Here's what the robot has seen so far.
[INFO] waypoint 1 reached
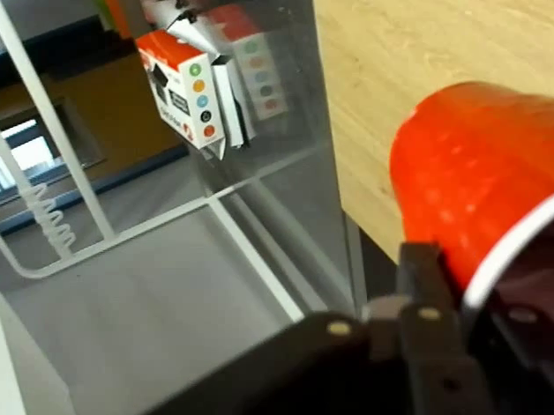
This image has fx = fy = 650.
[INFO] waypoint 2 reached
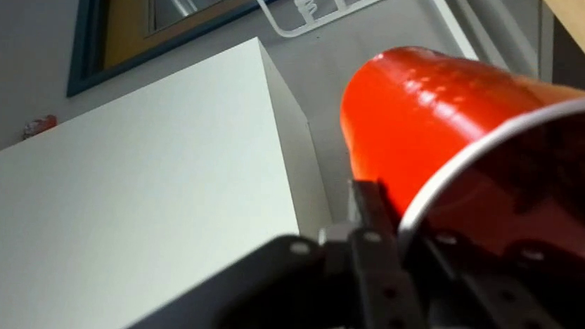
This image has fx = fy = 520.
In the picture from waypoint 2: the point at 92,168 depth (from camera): 103.2 cm
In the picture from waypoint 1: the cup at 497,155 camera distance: 15.6 cm
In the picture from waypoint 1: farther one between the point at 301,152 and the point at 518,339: the point at 301,152
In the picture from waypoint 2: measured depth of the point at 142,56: 166.0 cm
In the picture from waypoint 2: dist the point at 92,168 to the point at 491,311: 103.6 cm
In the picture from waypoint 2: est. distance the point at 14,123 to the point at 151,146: 89.8 cm
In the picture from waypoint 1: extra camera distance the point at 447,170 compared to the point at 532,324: 5.1 cm
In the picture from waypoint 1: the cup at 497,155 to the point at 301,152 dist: 79.4 cm
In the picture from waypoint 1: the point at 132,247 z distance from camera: 171.6 cm
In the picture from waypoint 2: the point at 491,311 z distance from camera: 9.4 cm
